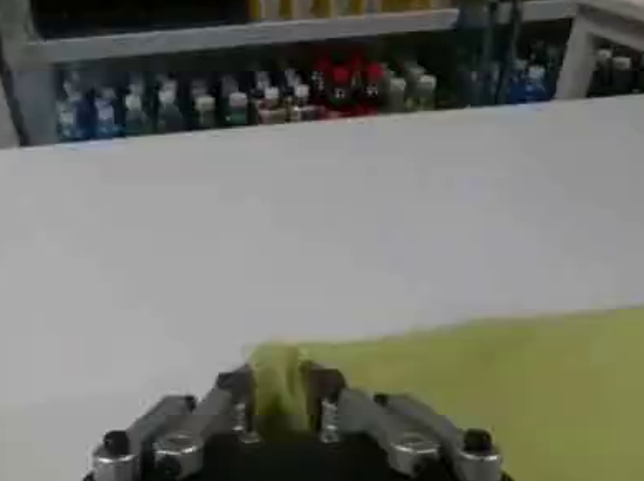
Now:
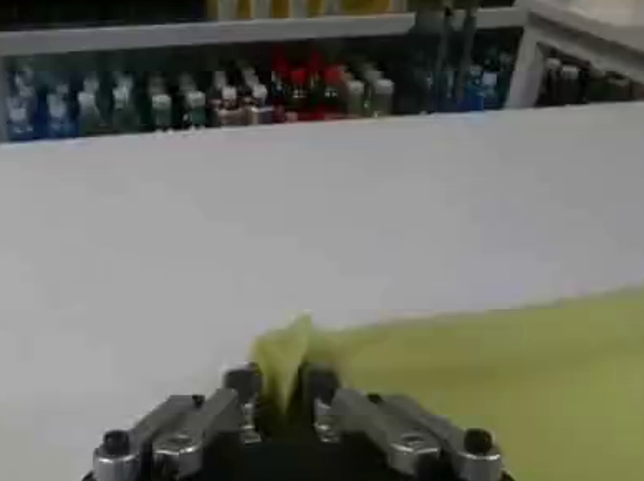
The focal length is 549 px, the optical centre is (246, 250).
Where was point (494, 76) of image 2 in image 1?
[541, 69]
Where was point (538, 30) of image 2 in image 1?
[589, 21]
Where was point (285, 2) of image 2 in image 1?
[326, 1]
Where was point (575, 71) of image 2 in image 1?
[628, 62]
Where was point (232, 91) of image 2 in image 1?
[274, 91]
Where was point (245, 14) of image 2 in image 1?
[288, 14]
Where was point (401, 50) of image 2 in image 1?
[444, 46]
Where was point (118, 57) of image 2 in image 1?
[163, 60]
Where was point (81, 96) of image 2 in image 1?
[128, 99]
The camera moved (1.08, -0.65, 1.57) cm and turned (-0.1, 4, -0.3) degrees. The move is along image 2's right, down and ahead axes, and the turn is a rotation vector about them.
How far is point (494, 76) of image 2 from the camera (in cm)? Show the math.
In image 1: (541, 69)
Lens distortion: small
Without the rotation = (541, 69) rotated by (0.1, -4, 0.3) degrees = (494, 75)
Disparity in y = 75 − 76 = -1 px, too small to triangulate
Estimated depth ≈ 129.7 cm
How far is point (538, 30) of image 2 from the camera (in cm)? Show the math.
In image 1: (589, 21)
Lens distortion: small
Without the rotation = (589, 21) rotated by (0.1, -4, 0.3) degrees = (539, 31)
Disparity in x = 539 − 538 = 1 px, too small to triangulate
Estimated depth ≈ 101.2 cm
